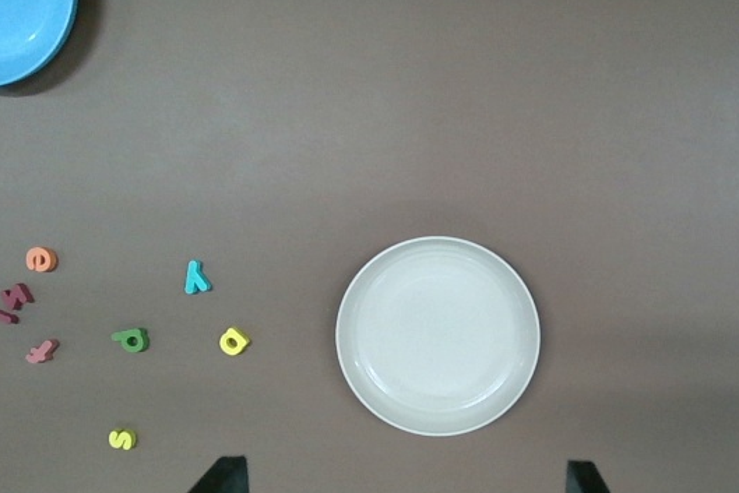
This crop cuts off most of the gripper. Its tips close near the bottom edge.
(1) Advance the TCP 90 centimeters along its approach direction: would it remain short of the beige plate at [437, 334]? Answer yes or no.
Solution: no
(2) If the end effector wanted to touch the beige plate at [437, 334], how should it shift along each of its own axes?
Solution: right: 0.5 centimeters, then down: 4.3 centimeters, then forward: 37.8 centimeters
